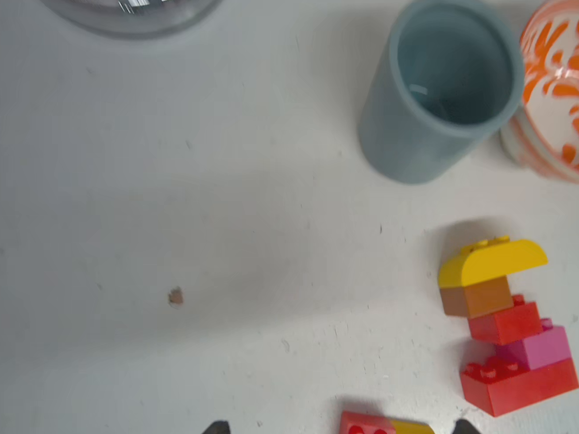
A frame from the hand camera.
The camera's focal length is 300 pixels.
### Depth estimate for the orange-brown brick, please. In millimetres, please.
192 mm

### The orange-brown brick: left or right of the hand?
right

